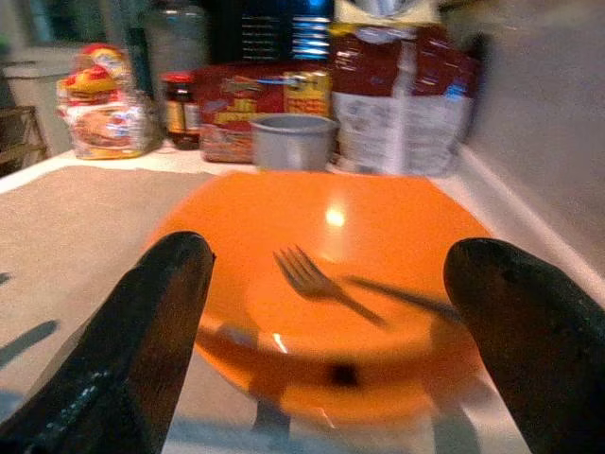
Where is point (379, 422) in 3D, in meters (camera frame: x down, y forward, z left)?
(0.076, 0.146, -0.030)

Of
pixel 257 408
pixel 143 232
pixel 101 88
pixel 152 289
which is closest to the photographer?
pixel 152 289

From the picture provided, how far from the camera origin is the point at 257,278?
250 mm

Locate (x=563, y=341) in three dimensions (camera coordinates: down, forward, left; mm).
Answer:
(19, 63, -43)

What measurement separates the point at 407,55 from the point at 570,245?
10.63 inches

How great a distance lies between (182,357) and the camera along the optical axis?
0.268 feet

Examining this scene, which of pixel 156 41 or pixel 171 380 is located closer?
pixel 171 380

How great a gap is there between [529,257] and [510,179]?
29.8cm

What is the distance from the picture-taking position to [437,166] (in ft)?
1.484

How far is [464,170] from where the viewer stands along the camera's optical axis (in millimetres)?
434

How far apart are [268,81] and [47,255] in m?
0.304

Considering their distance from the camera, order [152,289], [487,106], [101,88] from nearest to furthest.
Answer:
[152,289] → [487,106] → [101,88]

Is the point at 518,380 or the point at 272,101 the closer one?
the point at 518,380

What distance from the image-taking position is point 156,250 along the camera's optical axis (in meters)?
0.083

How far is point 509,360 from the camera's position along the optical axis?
78 millimetres

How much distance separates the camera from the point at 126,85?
1.708 ft

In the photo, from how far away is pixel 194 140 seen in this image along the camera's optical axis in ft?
1.841

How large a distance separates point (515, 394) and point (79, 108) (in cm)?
57.5

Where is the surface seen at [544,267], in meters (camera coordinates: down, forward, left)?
(0.008, 0.075, -0.048)

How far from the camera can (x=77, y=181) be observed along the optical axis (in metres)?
0.453

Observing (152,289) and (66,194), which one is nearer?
(152,289)

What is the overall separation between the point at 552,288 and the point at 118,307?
0.077 m
